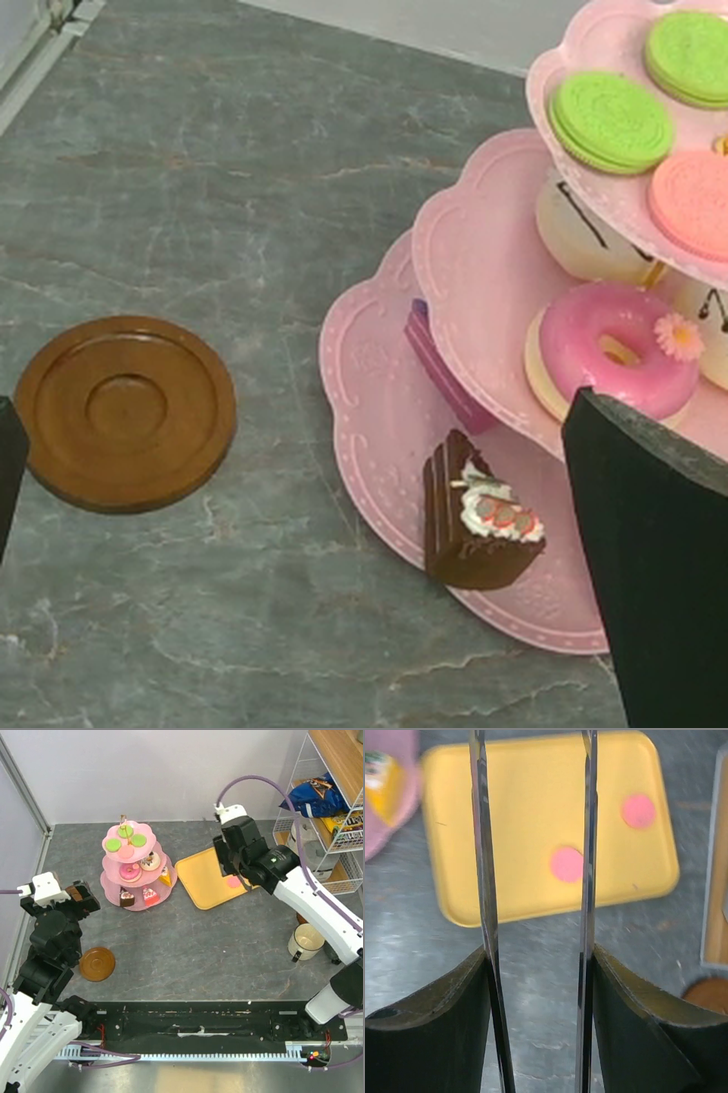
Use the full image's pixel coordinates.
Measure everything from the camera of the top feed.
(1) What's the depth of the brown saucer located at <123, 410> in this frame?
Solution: 47.8 cm
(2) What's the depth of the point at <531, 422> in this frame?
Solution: 38.6 cm
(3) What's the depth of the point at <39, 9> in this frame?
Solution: 68.9 cm
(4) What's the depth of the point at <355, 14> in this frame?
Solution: 68.6 cm
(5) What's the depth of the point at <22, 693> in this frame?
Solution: 40.3 cm
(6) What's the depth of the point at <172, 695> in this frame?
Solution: 41.3 cm
